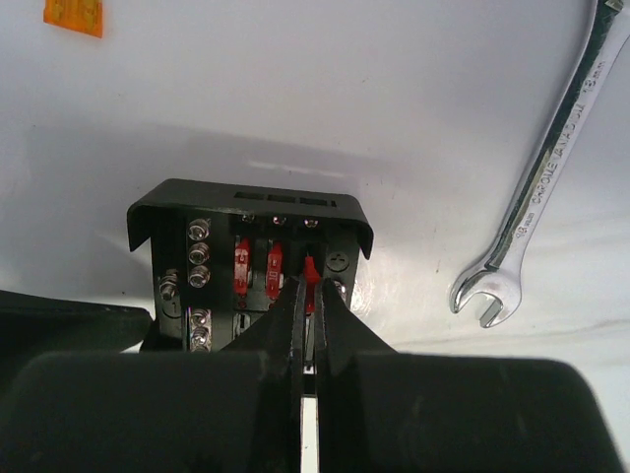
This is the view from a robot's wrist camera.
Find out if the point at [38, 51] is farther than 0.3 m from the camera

No

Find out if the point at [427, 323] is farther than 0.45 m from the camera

No

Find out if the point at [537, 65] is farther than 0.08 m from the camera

Yes

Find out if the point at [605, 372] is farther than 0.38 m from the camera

No

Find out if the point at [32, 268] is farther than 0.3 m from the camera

No

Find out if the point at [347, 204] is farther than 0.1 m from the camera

Yes

